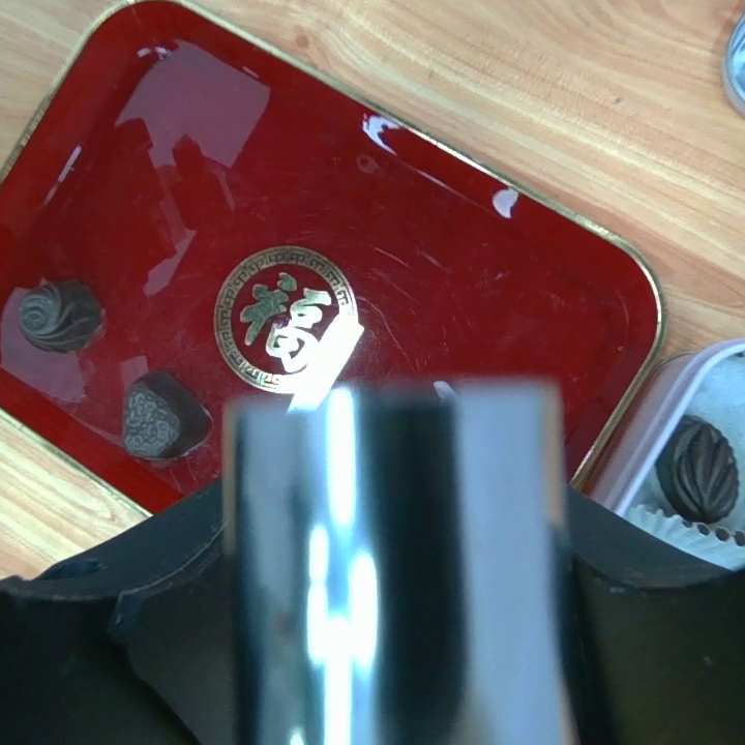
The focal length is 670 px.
which object is farther from the fingertips, the dark oval chocolate near column 698, row 464 or the ridged chocolate near column 59, row 306? just the name please. Answer: ridged chocolate
To line up with the red tray near column 197, row 161, should the gripper sidestep left or right? Answer: left
